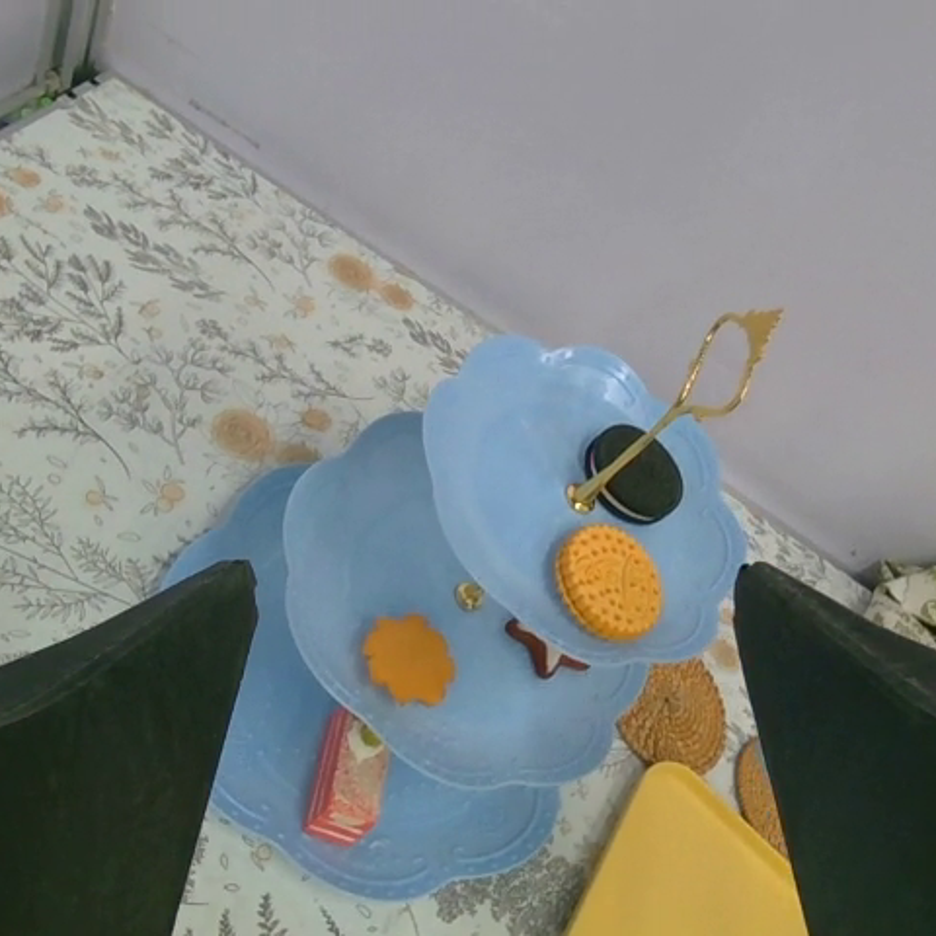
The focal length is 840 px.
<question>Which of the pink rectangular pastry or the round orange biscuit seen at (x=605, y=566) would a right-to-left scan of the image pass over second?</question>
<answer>the pink rectangular pastry</answer>
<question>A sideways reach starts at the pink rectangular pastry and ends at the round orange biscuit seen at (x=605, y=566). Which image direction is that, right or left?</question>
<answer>right</answer>
